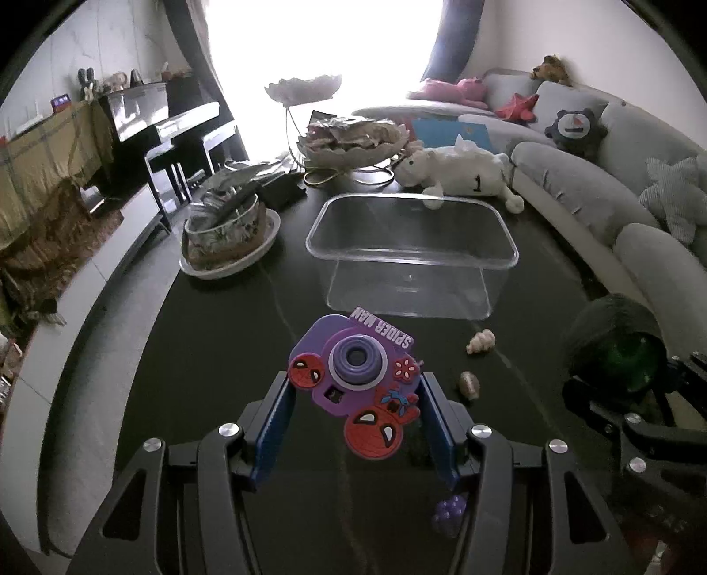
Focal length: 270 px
camera to the spot at pixel x=530, y=343 distance pls
Use centimetres. No need to be exact. Digits only. -> 29
Is distance camera to the spot at pixel x=270, y=173 smaller than 33cm? (Y/N) -> N
Give me the depth of the spot at pixel x=507, y=301. Use centimetres. No need to be exact. Digits only. -> 34
Can you tell me which is farther away, the spot at pixel x=218, y=225 or the spot at pixel x=339, y=503? -> spot at pixel x=218, y=225
depth of the spot at pixel x=226, y=256
Use centimetres. No need to be exact. Digits only. -> 42
Looking at this photo, what's the depth of the spot at pixel x=357, y=236, in centimetres? No need to be exact. Digits only. -> 42
